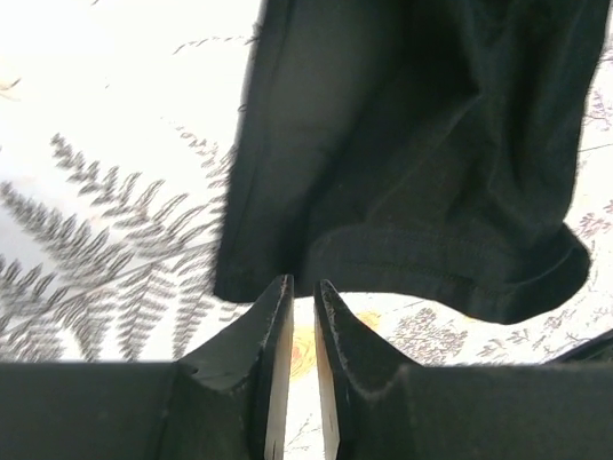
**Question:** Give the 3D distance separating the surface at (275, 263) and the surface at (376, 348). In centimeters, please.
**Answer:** 10 centimeters

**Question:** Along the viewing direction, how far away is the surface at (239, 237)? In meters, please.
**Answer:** 0.17 meters

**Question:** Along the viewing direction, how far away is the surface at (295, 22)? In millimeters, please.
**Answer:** 142 millimeters

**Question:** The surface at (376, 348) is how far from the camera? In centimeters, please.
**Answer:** 9 centimeters

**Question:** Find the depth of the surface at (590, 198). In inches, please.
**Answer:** 12 inches

